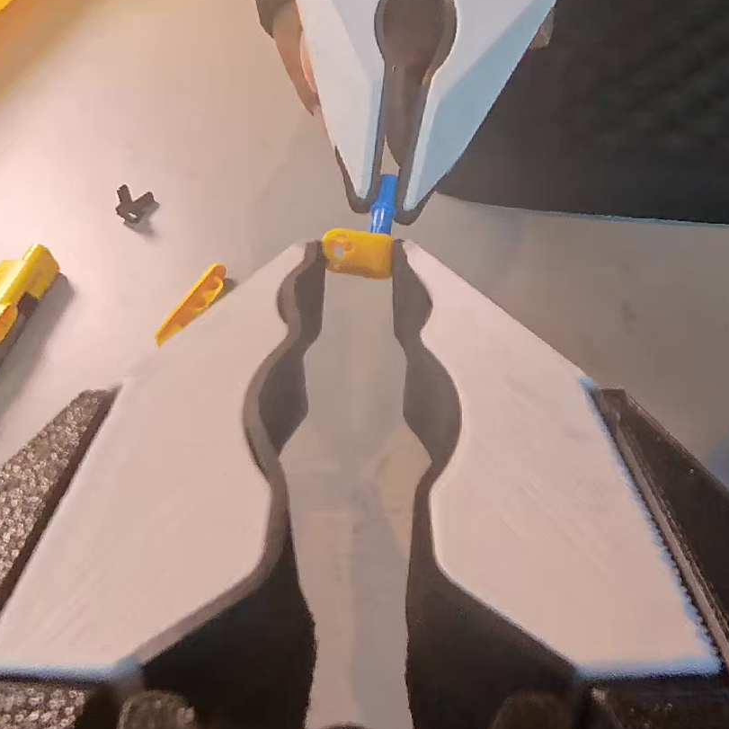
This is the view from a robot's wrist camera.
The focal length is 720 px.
what's the real distance the surface at column 502, row 54 to the surface at column 152, row 226
16.5 cm

distance from camera to the surface at column 152, row 226?
27.6 cm

Which of the surface at column 502, row 54 and the surface at column 264, row 709 is at the greater distance from the camera?
the surface at column 264, row 709

Depth reading at the surface at column 439, row 313?
11.1 cm

